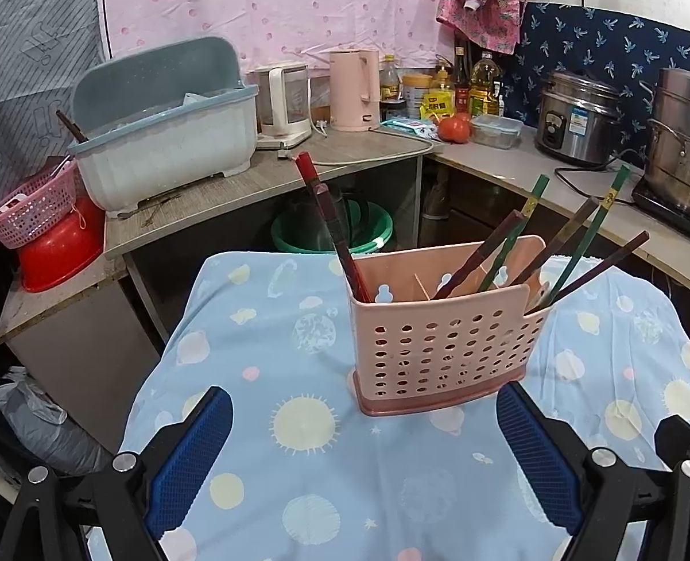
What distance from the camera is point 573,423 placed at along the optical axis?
0.926 feet

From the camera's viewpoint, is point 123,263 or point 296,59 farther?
point 296,59

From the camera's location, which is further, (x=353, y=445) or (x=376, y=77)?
(x=376, y=77)

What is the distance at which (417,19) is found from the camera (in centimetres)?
101.9

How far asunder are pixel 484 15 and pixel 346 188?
0.883 meters

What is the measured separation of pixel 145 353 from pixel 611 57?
5.175 ft

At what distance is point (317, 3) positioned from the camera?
800 mm

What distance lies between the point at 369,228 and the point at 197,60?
656 millimetres

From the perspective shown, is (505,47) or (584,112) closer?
(584,112)

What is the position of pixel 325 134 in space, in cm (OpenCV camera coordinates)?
(-5.8, -40.7, 92.9)

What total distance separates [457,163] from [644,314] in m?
0.578

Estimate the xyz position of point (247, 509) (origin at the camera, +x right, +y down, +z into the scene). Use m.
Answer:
(-0.087, 0.198, 0.252)

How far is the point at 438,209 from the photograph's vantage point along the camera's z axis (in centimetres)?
106.4

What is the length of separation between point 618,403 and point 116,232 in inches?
31.99

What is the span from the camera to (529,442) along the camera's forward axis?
8.4cm

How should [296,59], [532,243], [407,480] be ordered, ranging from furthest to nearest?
1. [296,59]
2. [532,243]
3. [407,480]

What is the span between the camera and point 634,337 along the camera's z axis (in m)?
0.344

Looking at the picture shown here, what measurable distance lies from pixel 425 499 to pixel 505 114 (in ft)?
4.787

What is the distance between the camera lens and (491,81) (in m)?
0.981

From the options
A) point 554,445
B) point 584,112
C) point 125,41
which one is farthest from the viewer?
point 584,112

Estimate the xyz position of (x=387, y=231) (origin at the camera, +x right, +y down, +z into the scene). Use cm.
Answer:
(11.4, -13.1, 94.0)

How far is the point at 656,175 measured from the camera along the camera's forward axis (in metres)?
0.560

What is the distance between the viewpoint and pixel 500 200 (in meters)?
0.870
